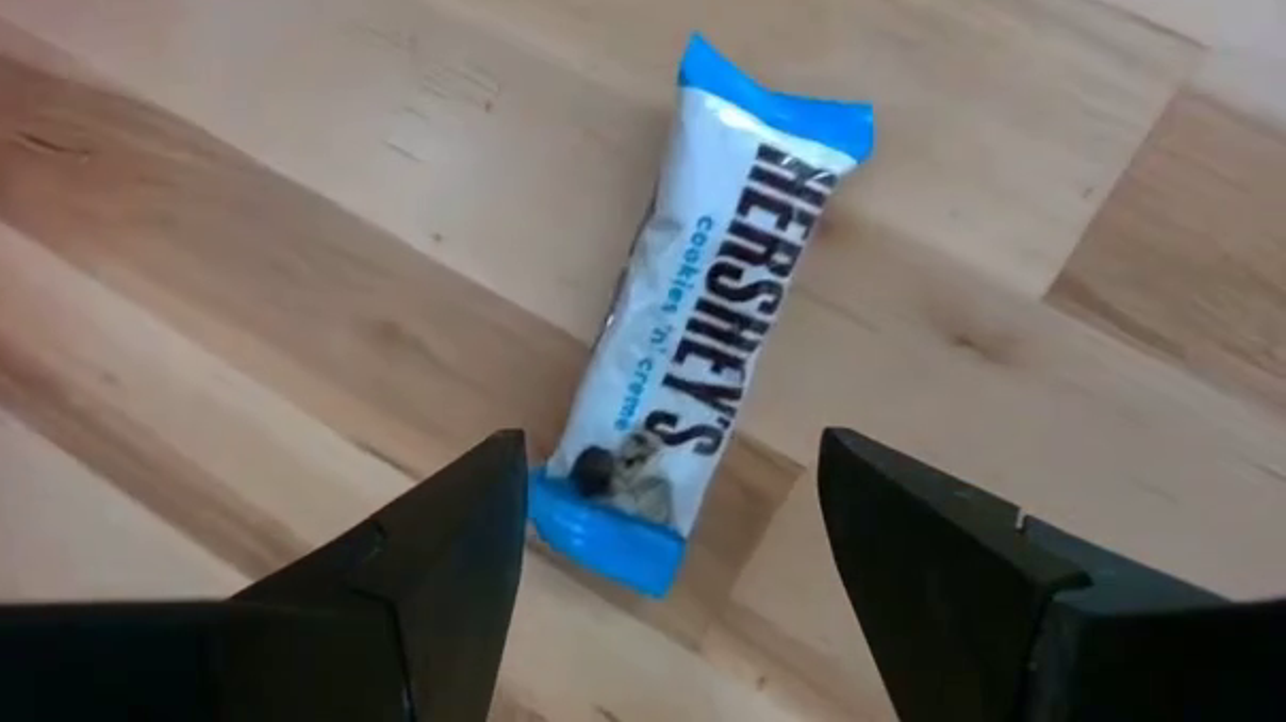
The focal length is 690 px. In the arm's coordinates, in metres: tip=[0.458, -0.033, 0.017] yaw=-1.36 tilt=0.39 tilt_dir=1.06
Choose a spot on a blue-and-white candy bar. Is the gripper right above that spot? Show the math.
Blue-and-white candy bar: pixel (716, 401)
Spot straight below the gripper: (695, 444)
Gap right in the image ≈ 0.003 m
Gap up in the image ≈ 0.008 m
Image right, in the arm's axes = (cos(yaw), sin(yaw)) = (cos(-1.36), sin(-1.36)) = (0.209, -0.978)
Image up, in the arm's axes = (-sin(yaw), cos(yaw)) = (0.978, 0.209)
Move = gap right · image right + gap up · image up = 0.003 · (0.209, -0.978) + 0.008 · (0.978, 0.209) = (0.008, -0.001) m
Goal = tip + move = (0.458, -0.033) + (0.008, -0.001) = (0.466, -0.034) m
Distance to move = √(0.008² + (-0.001)²) = 0.008 m
Lined up (within 0.02 m)? 0.008 < 0.02, so yes
